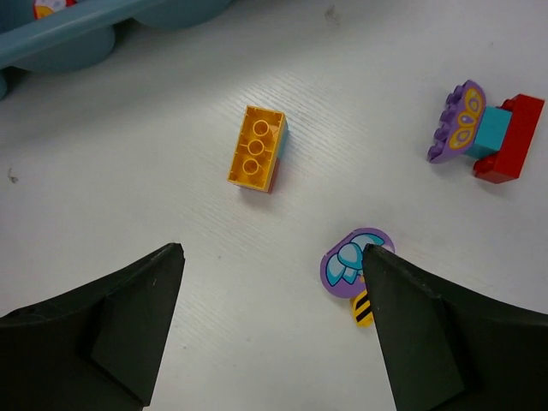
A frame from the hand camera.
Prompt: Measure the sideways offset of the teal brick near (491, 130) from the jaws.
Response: 16.6 centimeters to the right

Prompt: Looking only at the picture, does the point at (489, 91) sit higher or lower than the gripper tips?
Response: higher

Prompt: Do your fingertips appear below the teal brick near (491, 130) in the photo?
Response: yes

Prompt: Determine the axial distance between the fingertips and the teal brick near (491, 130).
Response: 12.7 centimeters

